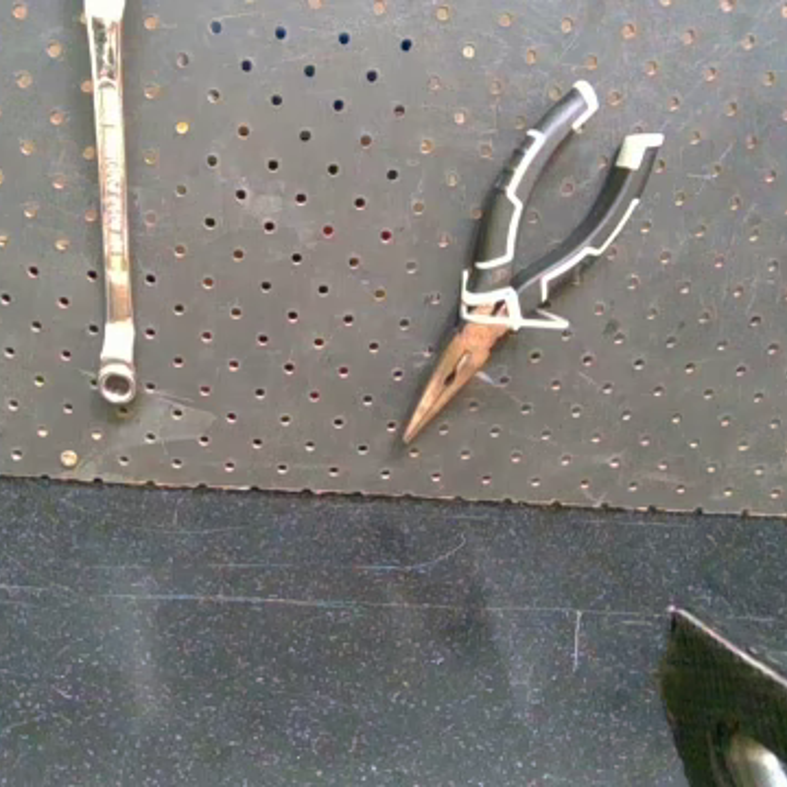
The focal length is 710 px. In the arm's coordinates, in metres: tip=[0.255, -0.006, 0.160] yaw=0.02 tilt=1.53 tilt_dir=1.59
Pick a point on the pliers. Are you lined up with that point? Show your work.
Pliers: pixel (503, 298)
Where the gripper would land if it went straight down: below the picture
Offset right in the picture ≈ 0.077 m
Offset up in the picture ≈ 0.231 m
Picture right, in the arm's axes = (cos(yaw), sin(yaw)) = (cos(0.02), sin(0.02)) = (1.000, 0.020)
Picture up, in the arm's axes = (-sin(yaw), cos(yaw)) = (-0.020, 1.000)
Move = offset right × picture right + offset up × picture up = 0.077 × (1.000, 0.020) + 0.231 × (-0.020, 1.000) = (0.072, 0.233) m
Goal = tip + move = (0.255, -0.006) + (0.072, 0.233) = (0.327, 0.227) m
Distance to move = √(0.072² + 0.233²) = 0.244 m
Lined up (within 0.02 m)? 0.244 ≥ 0.02, so no
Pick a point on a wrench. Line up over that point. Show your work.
Wrench: pixel (106, 95)
Where the gripper would land if it went straight down: below the picture
Offset right in the picture ≈ -0.098 m
Offset up in the picture ≈ 0.232 m
Picture right, in the arm's axes = (cos(yaw), sin(yaw)) = (cos(0.02), sin(0.02)) = (1.000, 0.020)
Picture up, in the arm's axes = (-sin(yaw), cos(yaw)) = (-0.020, 1.000)
Move = offset right × picture right + offset up × picture up = -0.098 × (1.000, 0.020) + 0.232 × (-0.020, 1.000) = (-0.103, 0.230) m
Goal = tip + move = (0.255, -0.006) + (-0.103, 0.230) = (0.152, 0.224) m
Distance to move = √((-0.103)² + 0.230²) = 0.252 m
Already lined up (within 0.02 m)? 0.252 ≥ 0.02, so no
